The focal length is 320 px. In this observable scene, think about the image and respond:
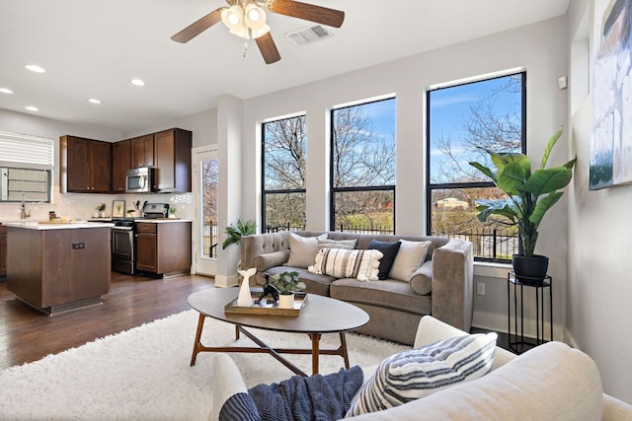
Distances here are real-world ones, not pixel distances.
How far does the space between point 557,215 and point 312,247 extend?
2.36 meters

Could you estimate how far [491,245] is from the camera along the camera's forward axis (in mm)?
3229

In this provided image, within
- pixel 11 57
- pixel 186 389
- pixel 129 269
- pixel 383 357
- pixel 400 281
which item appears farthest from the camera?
pixel 129 269

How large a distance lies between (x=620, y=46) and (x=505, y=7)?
1.73 m

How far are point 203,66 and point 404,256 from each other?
10.5 ft

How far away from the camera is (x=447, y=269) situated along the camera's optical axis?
244 cm

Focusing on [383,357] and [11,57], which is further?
[11,57]

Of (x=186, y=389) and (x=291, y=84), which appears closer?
(x=186, y=389)

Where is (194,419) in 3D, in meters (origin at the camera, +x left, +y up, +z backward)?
(0.65, -1.12, -1.71)

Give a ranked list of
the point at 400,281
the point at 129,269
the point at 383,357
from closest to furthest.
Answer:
the point at 383,357 < the point at 400,281 < the point at 129,269

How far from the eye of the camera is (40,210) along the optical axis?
5.95m

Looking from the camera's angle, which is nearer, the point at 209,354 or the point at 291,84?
the point at 209,354

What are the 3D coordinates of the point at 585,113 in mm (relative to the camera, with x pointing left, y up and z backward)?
(-1874, 674, -2225)

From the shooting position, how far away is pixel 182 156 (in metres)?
5.59

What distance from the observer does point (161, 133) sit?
5715mm

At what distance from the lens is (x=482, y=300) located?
10.3 ft

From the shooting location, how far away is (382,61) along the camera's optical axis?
3750 millimetres

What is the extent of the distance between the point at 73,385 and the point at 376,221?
124 inches

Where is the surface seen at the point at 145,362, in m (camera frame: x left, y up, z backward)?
(1.25, -1.11, -2.34)

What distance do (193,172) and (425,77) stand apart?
4.10 meters

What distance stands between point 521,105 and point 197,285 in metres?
4.66

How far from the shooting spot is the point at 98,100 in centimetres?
498

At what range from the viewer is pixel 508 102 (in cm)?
319
